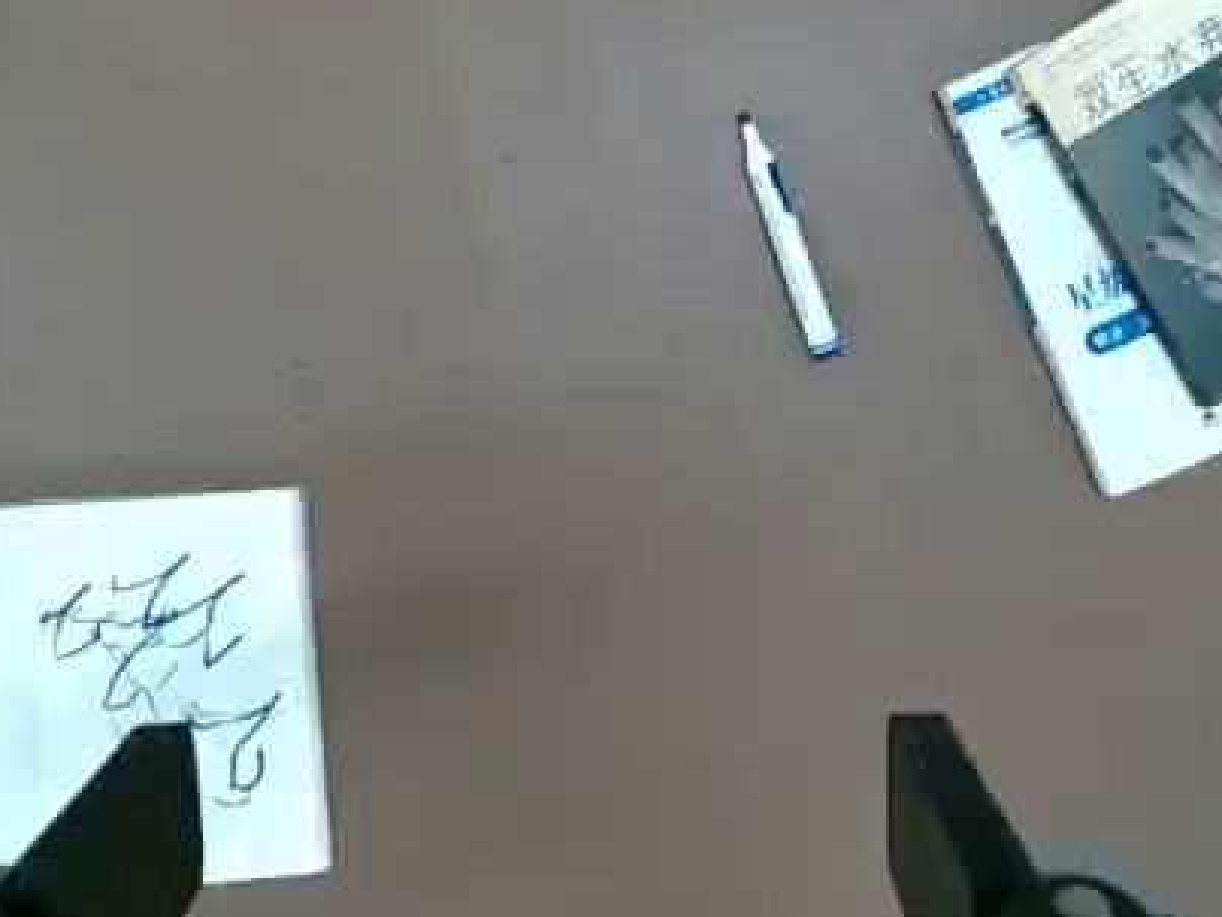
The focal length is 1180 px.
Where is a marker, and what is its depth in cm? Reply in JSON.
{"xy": [790, 240], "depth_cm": 61.8}
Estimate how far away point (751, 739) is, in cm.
63.9
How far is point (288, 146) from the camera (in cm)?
62.2
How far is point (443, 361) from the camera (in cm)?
62.8
